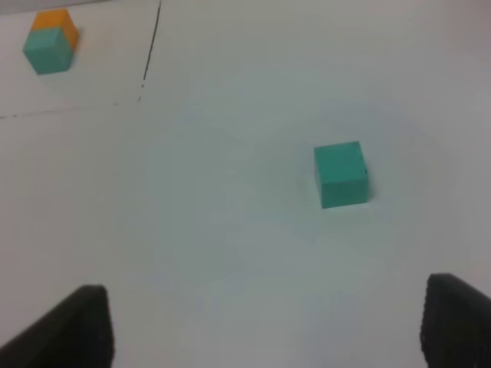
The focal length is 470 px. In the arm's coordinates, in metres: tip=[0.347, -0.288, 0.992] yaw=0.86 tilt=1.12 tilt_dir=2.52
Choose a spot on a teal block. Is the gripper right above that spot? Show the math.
Teal block: at (341, 173)
Where the gripper would land: below the picture
Gap right in the picture ≈ 0.055 m
Gap up in the picture ≈ 0.209 m
Picture right, in the arm's axes = (cos(yaw), sin(yaw)) = (cos(0.86), sin(0.86)) = (0.652, 0.758)
Picture up, in the arm's axes = (-sin(yaw), cos(yaw)) = (-0.758, 0.652)
Move = gap right × picture right + gap up × picture up = 0.055 × (0.652, 0.758) + 0.209 × (-0.758, 0.652) = (-0.123, 0.178) m
New position = tip + move = (0.347, -0.288) + (-0.123, 0.178) = (0.224, -0.110) m
Distance to move = √((-0.123)² + 0.178²) = 0.216 m
Lined up (within 0.02 m)? 0.216 ≥ 0.02, so no
